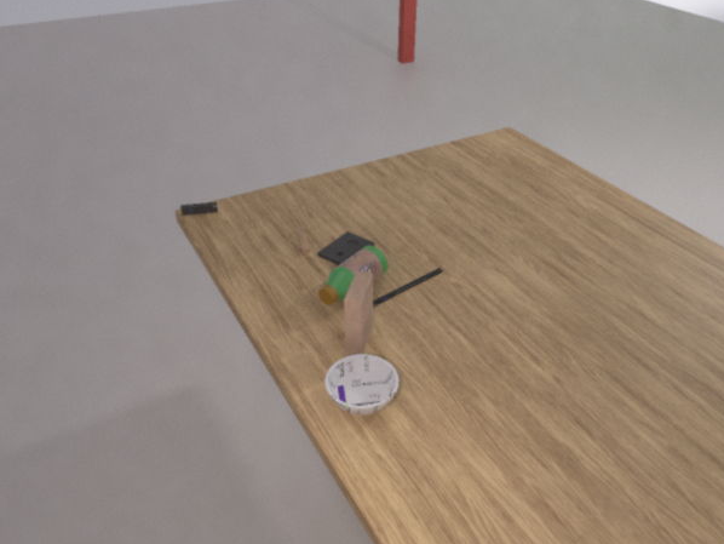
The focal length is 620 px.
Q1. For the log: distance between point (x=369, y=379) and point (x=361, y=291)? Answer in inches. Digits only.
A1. 5

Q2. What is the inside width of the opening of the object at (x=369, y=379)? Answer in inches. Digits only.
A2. 4

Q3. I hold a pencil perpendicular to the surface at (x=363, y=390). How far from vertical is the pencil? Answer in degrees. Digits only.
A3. 0

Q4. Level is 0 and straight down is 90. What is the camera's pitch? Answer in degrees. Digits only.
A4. 37

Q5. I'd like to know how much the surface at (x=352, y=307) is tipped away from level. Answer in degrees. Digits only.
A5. 88

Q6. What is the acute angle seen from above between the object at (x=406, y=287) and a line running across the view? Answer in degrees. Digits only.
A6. 38

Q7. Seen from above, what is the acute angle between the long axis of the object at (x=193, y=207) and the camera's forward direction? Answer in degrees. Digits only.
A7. 80

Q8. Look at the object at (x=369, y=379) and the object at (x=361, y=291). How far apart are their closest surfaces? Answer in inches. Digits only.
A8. 1

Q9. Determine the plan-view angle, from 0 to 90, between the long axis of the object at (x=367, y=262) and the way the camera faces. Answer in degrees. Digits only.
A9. 39

